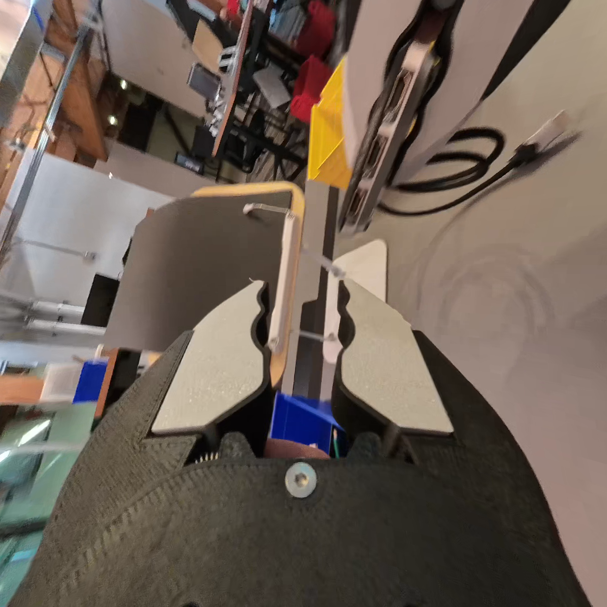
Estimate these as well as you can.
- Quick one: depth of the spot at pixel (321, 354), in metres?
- 0.55 metres.
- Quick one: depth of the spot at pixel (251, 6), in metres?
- 2.11 metres.
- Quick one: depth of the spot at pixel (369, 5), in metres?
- 0.12 metres.
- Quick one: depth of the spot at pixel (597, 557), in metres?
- 0.19 metres.
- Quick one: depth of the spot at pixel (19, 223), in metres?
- 3.43 metres.
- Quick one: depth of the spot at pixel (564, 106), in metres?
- 0.26 metres.
